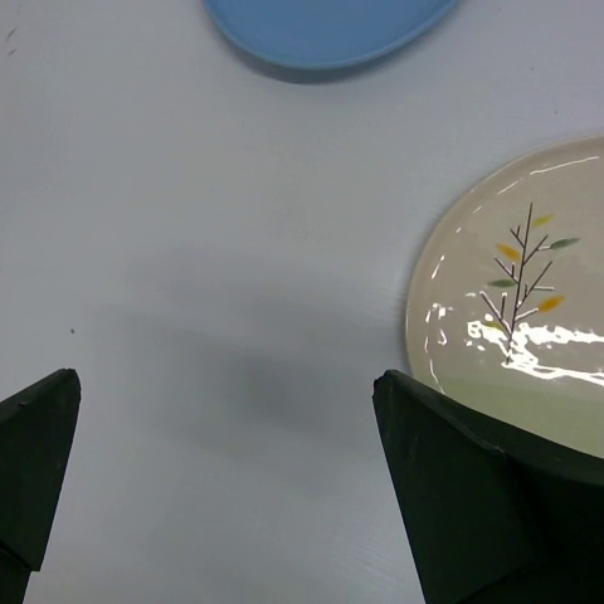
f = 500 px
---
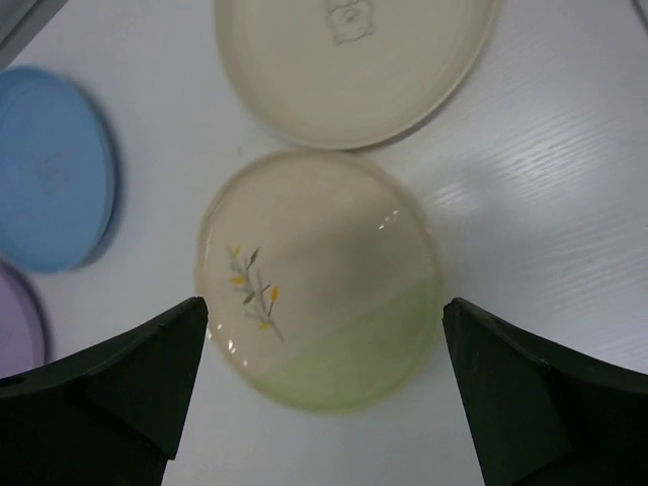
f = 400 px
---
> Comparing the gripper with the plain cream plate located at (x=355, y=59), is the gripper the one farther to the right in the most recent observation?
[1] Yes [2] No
[2] No
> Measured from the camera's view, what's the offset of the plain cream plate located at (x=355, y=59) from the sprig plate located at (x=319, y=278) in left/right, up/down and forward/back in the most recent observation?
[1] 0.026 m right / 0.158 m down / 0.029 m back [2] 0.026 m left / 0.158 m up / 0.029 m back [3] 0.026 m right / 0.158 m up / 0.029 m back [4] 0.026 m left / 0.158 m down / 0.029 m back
[3] 0.026 m right / 0.158 m up / 0.029 m back
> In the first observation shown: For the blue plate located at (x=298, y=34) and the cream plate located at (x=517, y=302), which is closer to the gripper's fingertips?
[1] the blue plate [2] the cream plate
[2] the cream plate
